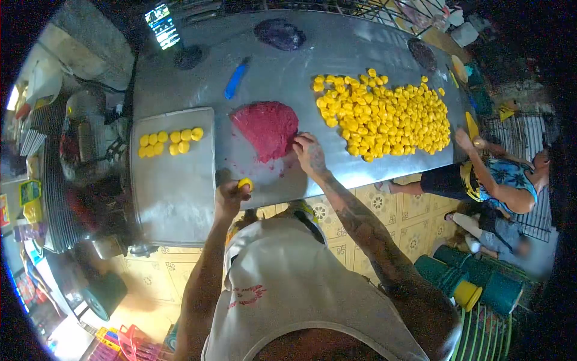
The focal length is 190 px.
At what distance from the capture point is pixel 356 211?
0.419m

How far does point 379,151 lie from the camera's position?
604 millimetres

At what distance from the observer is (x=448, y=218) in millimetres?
1462

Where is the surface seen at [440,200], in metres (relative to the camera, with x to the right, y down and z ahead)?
(1.768, 0.183, 1.461)

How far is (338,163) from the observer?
61.6 cm

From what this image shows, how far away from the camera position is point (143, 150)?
0.499 m

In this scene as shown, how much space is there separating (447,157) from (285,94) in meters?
0.881

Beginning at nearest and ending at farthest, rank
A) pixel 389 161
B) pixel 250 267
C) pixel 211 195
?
pixel 250 267 < pixel 211 195 < pixel 389 161

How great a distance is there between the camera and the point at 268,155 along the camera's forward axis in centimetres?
58.4

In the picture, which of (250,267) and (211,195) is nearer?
(250,267)

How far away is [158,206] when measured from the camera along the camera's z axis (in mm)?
533

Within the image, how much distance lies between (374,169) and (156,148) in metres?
0.776

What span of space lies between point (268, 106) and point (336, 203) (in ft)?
1.207

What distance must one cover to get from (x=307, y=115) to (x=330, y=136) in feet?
0.344

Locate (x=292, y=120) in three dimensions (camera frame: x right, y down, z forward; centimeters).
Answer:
(3.7, -20.3, 57.6)

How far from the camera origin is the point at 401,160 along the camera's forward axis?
2.081 feet

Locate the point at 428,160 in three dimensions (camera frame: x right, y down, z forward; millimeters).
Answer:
(689, -107, 654)

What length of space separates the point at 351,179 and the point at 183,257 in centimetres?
144.5

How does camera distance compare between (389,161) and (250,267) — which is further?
(389,161)

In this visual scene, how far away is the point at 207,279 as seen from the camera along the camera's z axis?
1.147 ft

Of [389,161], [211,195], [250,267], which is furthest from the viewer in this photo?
[389,161]

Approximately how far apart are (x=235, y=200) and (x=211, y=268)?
19.1cm
